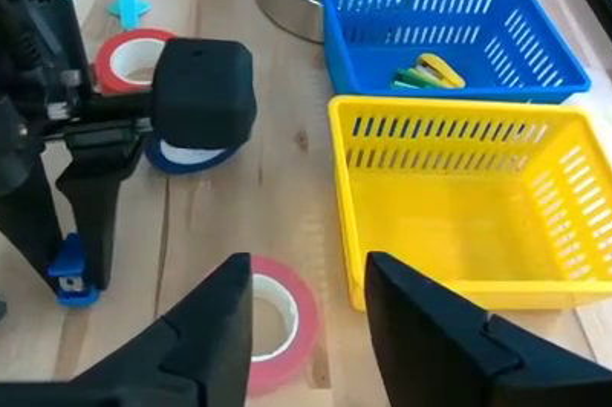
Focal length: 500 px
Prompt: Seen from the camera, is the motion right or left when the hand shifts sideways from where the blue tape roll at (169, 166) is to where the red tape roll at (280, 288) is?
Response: right

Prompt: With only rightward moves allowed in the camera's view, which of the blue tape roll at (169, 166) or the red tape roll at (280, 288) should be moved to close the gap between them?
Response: the blue tape roll

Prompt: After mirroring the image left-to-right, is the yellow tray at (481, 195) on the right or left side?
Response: left

